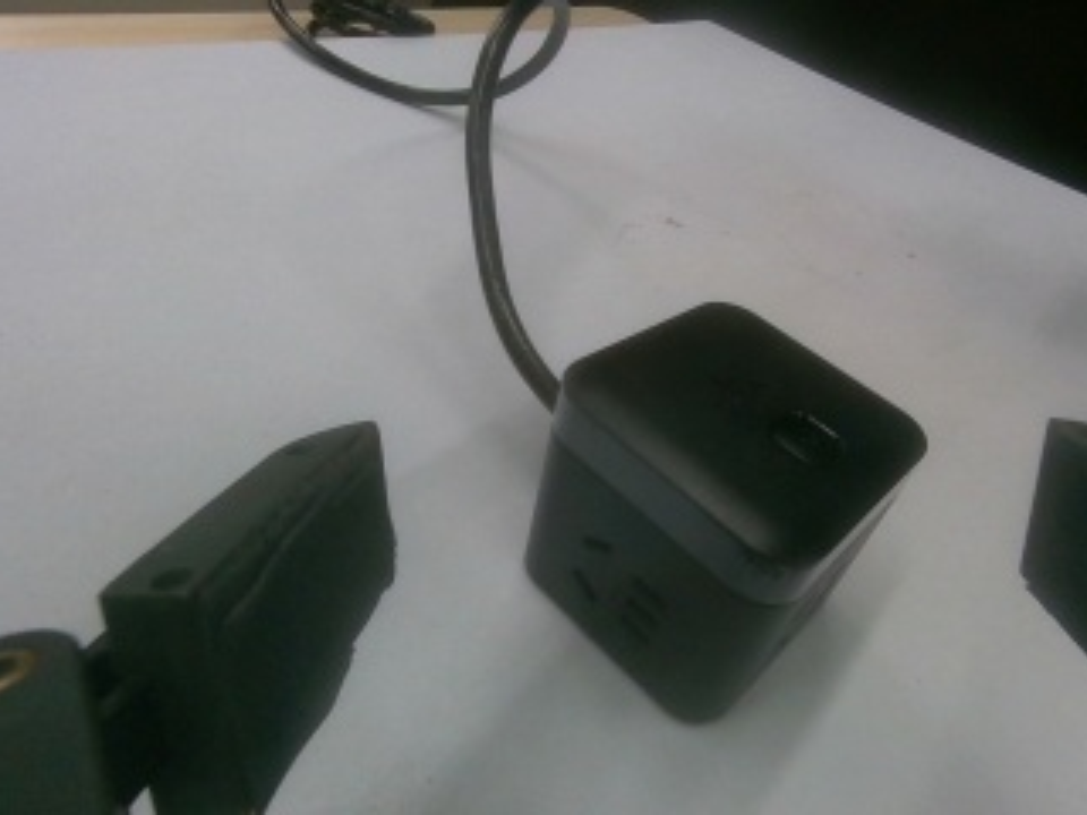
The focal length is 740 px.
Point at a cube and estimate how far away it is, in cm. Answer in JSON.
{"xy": [715, 500], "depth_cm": 12.3}
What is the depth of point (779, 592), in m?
0.122
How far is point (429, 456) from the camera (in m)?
0.194
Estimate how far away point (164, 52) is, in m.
0.326
